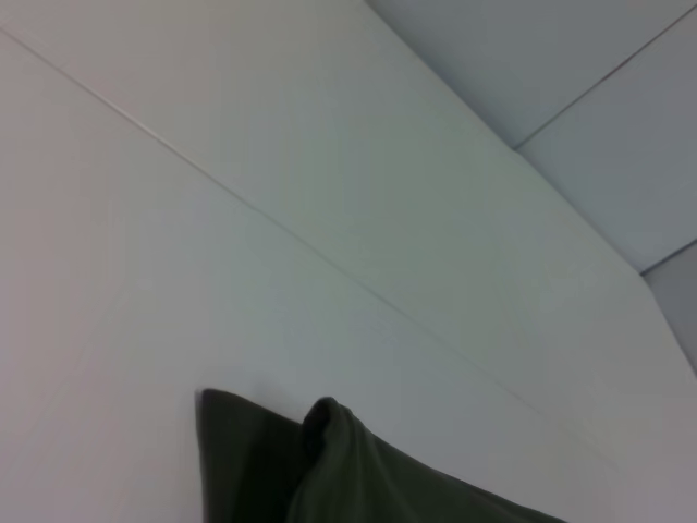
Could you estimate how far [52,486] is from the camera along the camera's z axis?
198 mm

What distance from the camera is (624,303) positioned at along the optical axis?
3.182 feet

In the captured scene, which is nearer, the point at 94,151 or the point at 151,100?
the point at 94,151

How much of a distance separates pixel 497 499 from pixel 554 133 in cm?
76.5

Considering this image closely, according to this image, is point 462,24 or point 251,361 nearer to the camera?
point 251,361

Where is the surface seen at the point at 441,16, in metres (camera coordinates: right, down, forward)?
(0.136, -0.338, 0.904)

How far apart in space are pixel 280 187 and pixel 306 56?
22.5 centimetres

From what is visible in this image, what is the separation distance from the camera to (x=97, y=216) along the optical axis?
0.278 m

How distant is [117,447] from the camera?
0.726ft

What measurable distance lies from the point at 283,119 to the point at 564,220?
0.646 meters

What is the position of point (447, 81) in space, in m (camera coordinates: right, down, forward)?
(0.152, -0.267, 0.958)

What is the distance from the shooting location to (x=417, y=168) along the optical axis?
2.070 feet

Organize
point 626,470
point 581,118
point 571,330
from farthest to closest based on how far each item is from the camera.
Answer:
point 581,118 → point 571,330 → point 626,470

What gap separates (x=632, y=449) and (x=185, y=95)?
19.71 inches

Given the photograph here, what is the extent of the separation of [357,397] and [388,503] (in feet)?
0.187

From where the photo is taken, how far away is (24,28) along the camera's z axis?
0.316 metres

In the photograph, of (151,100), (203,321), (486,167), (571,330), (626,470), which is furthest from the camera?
(486,167)

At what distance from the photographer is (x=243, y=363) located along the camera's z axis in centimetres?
29.1

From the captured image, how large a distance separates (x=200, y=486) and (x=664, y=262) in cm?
115.1

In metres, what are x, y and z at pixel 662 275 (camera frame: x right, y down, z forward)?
(0.571, 0.015, 1.190)

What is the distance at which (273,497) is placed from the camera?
0.257 meters

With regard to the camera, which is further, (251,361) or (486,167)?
(486,167)

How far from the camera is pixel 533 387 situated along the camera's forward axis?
525 mm
